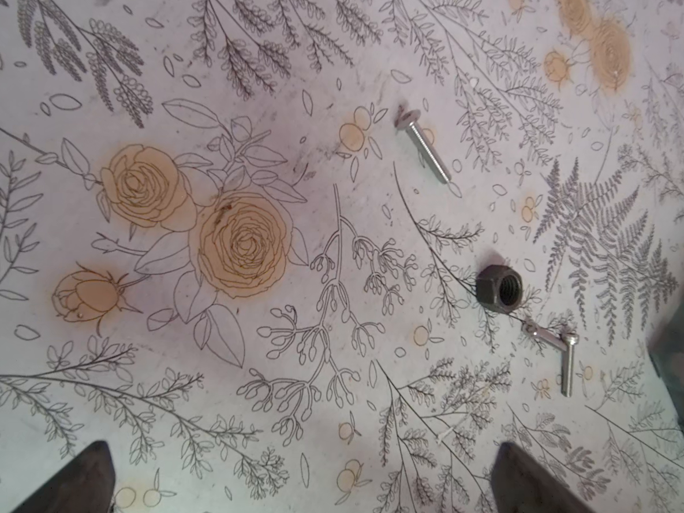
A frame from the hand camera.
[request] Along the gripper's pointing direction, how far is the fingertip plane from the black nut? Reply in plain English.
[reply] Roughly 10.7 centimeters ahead of the tips.
[request] How far sideways must you move the gripper to be aligned with the silver screw at 407,116? Reply in plain English.
[reply] 4.6 centimeters right, approximately.
[request] vertical distance from gripper axis to the silver screw at 407,116 (end-effector frame)? Reply in plain English.
[reply] Around 5.3 centimeters up, I think.
[request] Report the distance the silver screw at 407,116 lies ahead of the fingertips along the gripper's heading. Reply in plain English.
[reply] It's 12.2 centimeters.
[request] Is the black nut on the gripper's right or left side? Reply in plain English.
[reply] For the black nut, it's right.
